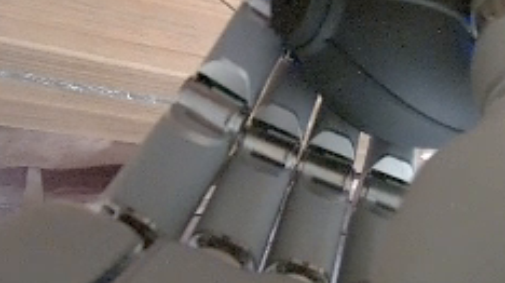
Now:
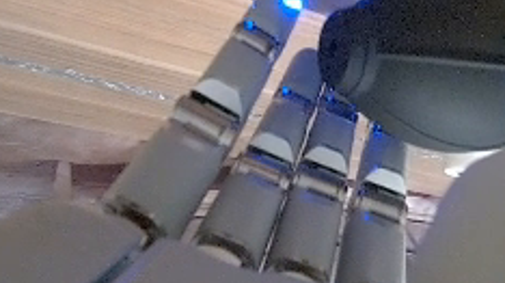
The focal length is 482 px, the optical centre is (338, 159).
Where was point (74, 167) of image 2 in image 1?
[45, 173]
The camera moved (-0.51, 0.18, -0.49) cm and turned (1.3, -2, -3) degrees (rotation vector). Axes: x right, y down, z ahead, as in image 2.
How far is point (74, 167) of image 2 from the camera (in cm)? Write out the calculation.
In image 1: (45, 173)
Lens distortion: small
Corrected for the turn = (45, 173) rotated by (-1.3, 2, 3) degrees = (67, 169)
Disparity in x = 67 − 74 = -7 px, too small to triangulate
Depth ≈ 54.1 cm
